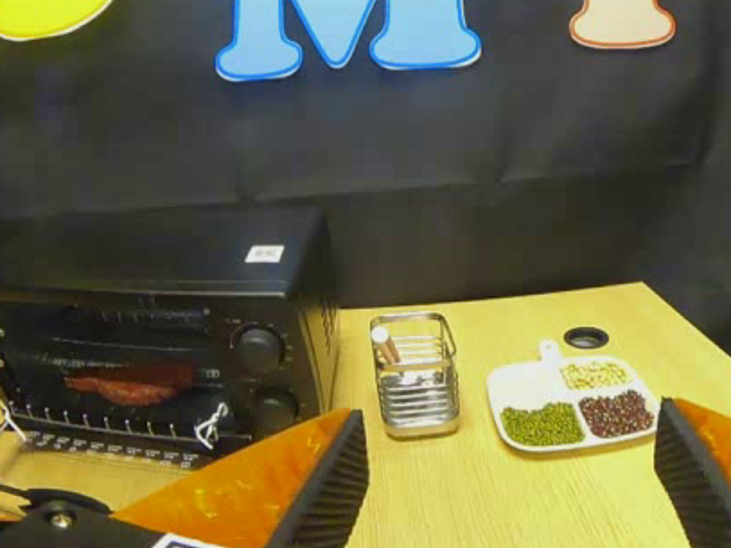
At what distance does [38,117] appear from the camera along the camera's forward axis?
75.4cm

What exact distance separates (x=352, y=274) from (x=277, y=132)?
0.239 meters

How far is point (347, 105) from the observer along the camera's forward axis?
2.387 feet

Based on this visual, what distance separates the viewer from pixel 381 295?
2.670 feet

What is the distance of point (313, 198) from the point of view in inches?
30.45

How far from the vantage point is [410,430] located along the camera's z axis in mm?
507

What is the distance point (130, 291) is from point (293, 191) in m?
0.381

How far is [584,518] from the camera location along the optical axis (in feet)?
1.232

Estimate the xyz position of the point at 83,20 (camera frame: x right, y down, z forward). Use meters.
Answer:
(-0.427, -0.372, 0.689)

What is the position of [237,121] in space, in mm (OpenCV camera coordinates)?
(-177, -222, 744)

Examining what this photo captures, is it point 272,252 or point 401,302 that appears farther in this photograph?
point 401,302

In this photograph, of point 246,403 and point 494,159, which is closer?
point 246,403

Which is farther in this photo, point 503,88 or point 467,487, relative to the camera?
point 503,88

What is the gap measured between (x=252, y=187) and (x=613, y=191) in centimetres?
49.7

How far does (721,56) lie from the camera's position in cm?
66.6

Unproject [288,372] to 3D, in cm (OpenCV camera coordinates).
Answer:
(-6.3, 8.9, 45.2)

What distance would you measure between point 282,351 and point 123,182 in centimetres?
49.4

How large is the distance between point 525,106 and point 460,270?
0.268 meters

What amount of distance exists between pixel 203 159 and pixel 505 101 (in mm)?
419

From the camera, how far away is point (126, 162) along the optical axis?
2.538ft

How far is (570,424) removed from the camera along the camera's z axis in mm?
474
